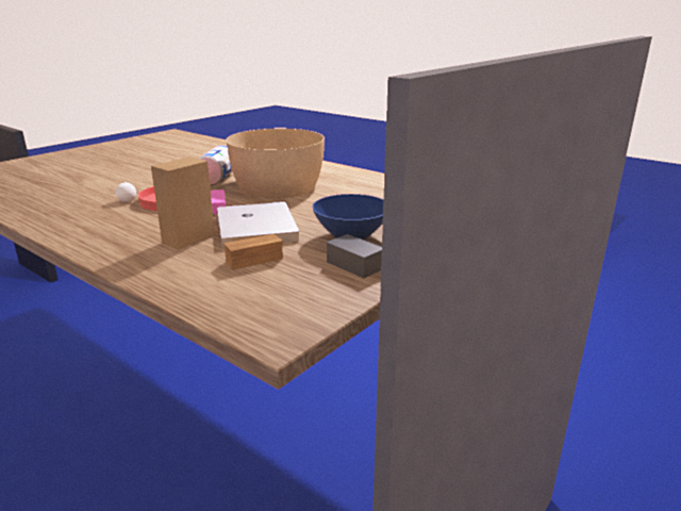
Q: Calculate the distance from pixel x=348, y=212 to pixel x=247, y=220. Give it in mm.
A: 196
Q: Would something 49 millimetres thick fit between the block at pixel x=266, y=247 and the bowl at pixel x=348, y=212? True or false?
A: True.
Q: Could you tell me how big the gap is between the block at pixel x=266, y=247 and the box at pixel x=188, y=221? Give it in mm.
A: 106
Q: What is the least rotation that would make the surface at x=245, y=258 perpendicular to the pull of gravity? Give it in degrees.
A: 90
